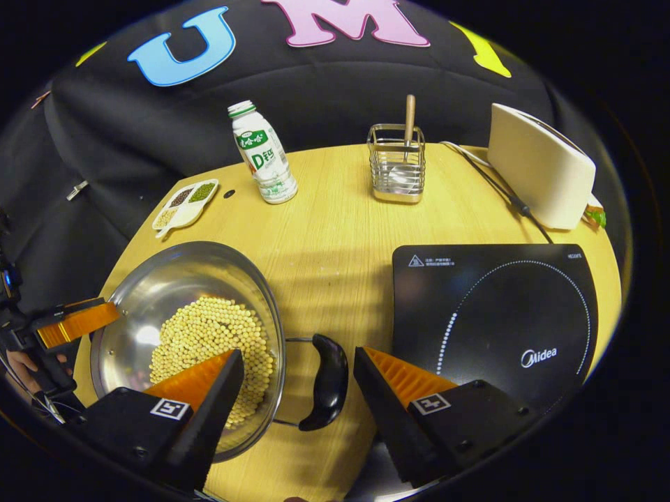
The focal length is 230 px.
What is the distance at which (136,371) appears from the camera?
0.507ft

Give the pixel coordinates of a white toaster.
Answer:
(539, 167)

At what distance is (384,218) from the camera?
0.304m

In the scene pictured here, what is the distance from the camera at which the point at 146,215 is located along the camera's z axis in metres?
0.628

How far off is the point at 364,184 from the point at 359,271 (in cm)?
19.1

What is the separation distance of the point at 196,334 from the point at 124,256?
39.2cm

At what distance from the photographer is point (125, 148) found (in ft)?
1.315

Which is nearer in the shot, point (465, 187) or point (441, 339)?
point (441, 339)

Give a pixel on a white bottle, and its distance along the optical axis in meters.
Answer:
[261, 153], 0.284 meters

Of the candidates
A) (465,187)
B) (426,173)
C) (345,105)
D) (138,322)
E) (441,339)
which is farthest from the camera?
(345,105)

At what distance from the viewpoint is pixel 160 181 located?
56.8 centimetres

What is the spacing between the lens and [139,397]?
0.148ft

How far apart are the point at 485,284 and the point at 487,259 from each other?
0.030 metres

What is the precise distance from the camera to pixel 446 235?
0.268 meters

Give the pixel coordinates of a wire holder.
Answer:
(396, 164)

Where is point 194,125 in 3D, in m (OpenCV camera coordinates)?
(-0.400, -0.445, 0.477)

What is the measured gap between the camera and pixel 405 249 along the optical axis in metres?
0.204

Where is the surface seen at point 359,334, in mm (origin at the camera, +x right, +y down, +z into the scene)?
(26, 92, 205)

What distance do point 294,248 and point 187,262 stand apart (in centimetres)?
14.0

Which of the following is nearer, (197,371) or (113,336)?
(197,371)

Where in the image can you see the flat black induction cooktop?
[493,310]
